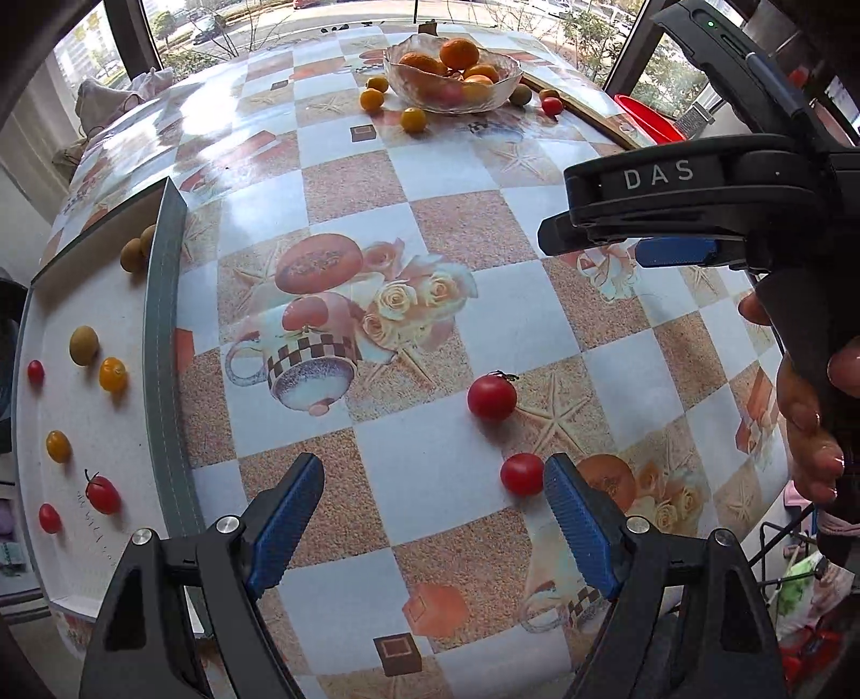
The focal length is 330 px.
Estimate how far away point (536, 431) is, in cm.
16.4
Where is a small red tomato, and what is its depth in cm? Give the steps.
Location: (491, 397)
Endpoints: (467, 396), (516, 396)
Apparent span = 516 - 467 = 49 px
Actual span ≈ 2.3 cm
Distance from the camera = focal length * actual span / apparent span = 330 * 2.3 / 49 = 15.5 cm
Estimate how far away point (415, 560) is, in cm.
14.0
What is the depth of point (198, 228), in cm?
18.2
